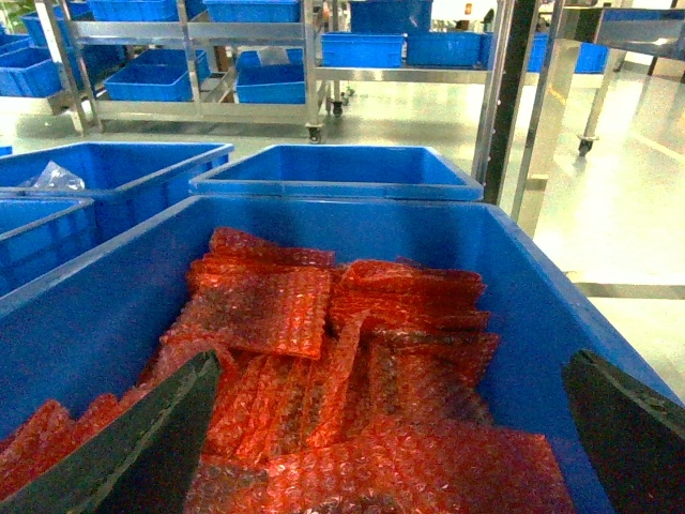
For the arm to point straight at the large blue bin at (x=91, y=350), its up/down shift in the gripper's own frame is 13 cm down.
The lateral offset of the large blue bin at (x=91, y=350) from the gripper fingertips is 19 cm left.
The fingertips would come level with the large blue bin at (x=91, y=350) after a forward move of 15 cm.
